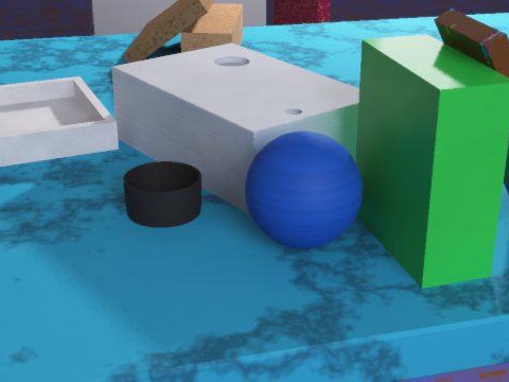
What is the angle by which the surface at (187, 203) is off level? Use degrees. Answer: 88
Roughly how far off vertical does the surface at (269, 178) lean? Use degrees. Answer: 28
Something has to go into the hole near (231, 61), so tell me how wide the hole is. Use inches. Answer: 1.1
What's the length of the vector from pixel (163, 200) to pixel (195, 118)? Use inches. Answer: 2.8
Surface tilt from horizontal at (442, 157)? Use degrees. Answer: 90
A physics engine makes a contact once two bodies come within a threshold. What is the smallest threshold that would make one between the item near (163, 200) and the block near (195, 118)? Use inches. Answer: 0.6
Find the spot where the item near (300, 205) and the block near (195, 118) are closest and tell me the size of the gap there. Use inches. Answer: 0.4
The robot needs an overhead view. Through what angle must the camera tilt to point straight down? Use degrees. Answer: 65
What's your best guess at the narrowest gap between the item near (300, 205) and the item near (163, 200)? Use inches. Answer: 1.5
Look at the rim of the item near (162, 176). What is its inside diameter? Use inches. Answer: 1.8
